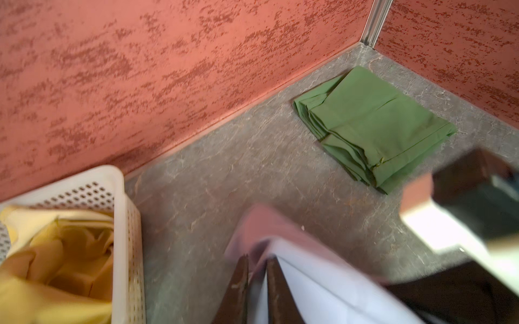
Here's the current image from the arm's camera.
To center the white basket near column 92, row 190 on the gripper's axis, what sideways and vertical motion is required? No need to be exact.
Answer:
27cm to the left and 9cm down
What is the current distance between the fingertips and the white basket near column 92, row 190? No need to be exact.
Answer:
roughly 34cm
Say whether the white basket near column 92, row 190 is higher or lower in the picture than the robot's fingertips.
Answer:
higher
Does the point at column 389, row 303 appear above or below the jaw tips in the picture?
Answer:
below
